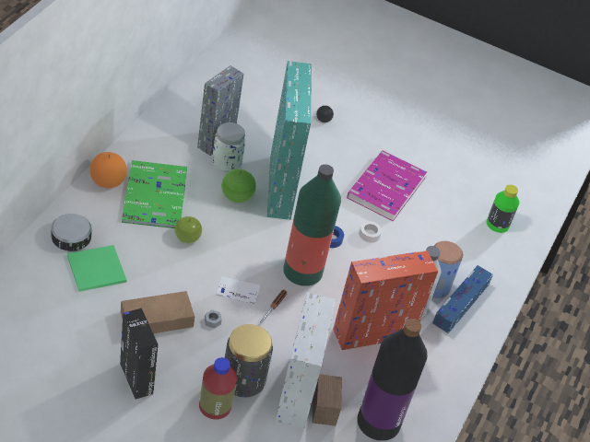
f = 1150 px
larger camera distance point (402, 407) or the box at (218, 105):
The box at (218, 105).
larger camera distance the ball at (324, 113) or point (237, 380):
The ball at (324, 113).
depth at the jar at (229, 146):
2.6 meters.
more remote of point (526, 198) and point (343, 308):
Point (526, 198).
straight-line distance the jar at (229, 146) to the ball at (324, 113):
0.3 meters.
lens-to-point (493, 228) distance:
2.7 meters.
